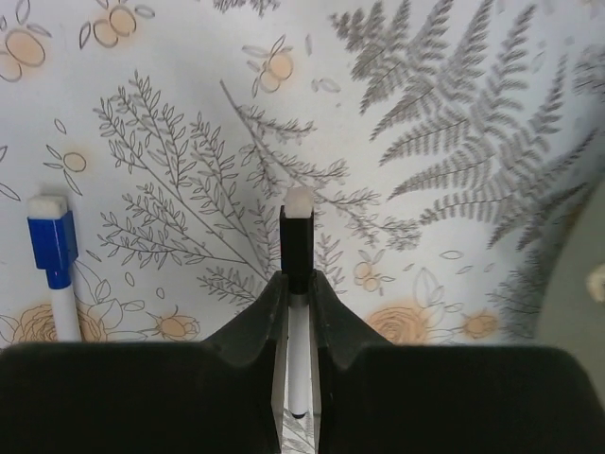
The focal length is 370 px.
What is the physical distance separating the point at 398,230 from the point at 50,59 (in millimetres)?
165

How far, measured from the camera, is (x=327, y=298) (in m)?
0.11

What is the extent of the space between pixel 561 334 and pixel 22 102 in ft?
0.83

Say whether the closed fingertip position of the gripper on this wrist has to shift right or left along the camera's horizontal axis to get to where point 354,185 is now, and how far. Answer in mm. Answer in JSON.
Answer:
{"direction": "right", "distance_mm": 26}

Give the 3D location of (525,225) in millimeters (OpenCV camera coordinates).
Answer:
(120, -3, 199)

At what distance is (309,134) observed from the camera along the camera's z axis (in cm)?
16.3

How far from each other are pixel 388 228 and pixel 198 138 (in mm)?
100

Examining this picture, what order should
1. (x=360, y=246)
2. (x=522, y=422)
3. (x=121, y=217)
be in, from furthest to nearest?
(x=360, y=246) > (x=121, y=217) > (x=522, y=422)

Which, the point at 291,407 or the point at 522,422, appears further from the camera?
the point at 291,407

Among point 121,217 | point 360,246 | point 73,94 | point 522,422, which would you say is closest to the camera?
point 522,422

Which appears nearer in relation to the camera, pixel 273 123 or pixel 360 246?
pixel 273 123

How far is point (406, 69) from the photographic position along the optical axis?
160mm

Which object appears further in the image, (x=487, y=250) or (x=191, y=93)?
(x=487, y=250)

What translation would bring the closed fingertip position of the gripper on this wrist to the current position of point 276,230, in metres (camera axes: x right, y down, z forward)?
(-0.011, -0.020, 0.028)

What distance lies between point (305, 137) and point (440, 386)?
0.471 ft

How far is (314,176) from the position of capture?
171 millimetres

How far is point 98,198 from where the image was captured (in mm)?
159

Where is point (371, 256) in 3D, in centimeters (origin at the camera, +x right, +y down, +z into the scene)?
(3.5, 1.3, 19.1)

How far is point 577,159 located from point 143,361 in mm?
227

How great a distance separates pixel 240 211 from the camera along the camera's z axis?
17.1cm

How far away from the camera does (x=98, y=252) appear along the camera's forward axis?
0.17m

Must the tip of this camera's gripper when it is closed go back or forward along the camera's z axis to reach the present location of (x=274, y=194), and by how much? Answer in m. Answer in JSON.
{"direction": "forward", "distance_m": 0.022}

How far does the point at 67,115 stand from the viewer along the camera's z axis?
0.14 m

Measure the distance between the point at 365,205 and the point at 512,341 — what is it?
0.456ft

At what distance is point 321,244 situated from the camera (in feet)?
0.60

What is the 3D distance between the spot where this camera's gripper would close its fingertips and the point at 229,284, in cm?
5.0

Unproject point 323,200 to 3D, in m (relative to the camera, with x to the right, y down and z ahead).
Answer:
(0.010, -0.015, 0.176)
